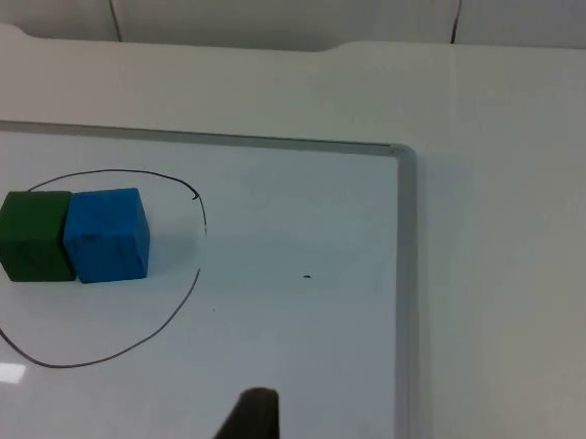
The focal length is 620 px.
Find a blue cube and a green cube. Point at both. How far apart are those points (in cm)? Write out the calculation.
Blue cube: at (106, 240), depth ≈ 44.1 cm
Green cube: at (29, 226), depth ≈ 44.6 cm
Gap across the image ≈ 5.6 cm
Depth gap = 44.6 - 44.1 = 0.5 cm
Distance = sqrt(gap across the image^2 + depth gap^2) = sqrt(5.6^2 + 0.5^2) = 5.6 cm
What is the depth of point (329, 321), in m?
0.45
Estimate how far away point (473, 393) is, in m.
0.41
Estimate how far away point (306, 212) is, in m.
0.53
